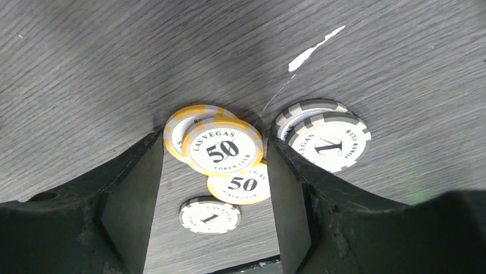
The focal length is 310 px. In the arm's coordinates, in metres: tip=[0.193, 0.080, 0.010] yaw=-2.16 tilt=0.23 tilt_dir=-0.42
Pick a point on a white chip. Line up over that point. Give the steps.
White chip: at (210, 216)
Spot straight below the gripper: (213, 143)
Gap right in the image ≈ -0.002 m
Gap up in the image ≈ -0.067 m
Image right, in the arm's axes = (cos(yaw), sin(yaw)) = (cos(-2.16), sin(-2.16)) = (-0.556, -0.831)
Image up, in the arm's axes = (-sin(yaw), cos(yaw)) = (0.831, -0.556)
Move = gap right · image right + gap up · image up = -0.002 · (-0.556, -0.831) + (-0.067) · (0.831, -0.556) = (-0.055, 0.039) m
Target = tip + move = (0.193, 0.080) + (-0.055, 0.039) = (0.138, 0.119) m
Length of the move = √((-0.055)² + 0.039²) = 0.067 m
Lined up to begin with (within 0.02 m)? 0.067 ≥ 0.02, so no
